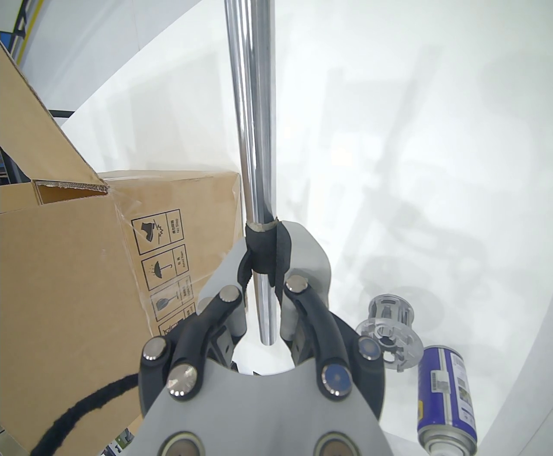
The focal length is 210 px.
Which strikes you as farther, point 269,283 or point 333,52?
point 333,52

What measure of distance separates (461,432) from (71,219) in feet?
1.059

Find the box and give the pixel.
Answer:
(65,267)

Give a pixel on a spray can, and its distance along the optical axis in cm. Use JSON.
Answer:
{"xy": [444, 389], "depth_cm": 17.0}

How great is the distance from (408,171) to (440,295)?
12.9 cm

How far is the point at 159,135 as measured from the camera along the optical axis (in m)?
0.344

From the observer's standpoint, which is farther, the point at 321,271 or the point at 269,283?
the point at 269,283

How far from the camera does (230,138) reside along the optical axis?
27.5 cm

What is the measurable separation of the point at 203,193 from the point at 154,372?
0.626 ft

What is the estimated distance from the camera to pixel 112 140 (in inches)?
17.08

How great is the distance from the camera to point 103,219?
0.153 meters

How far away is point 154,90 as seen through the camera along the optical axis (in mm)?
321

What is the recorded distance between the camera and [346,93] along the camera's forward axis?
0.192 metres

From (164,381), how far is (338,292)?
0.763 ft

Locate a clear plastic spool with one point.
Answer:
(390, 330)

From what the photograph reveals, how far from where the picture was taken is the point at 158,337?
0.072m

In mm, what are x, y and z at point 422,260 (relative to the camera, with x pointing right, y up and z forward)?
(151, -34, 201)

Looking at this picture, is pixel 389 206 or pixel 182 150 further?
pixel 182 150

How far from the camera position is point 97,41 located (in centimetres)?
129.2

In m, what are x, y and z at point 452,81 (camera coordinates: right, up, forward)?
(0.145, 0.116, 0.150)
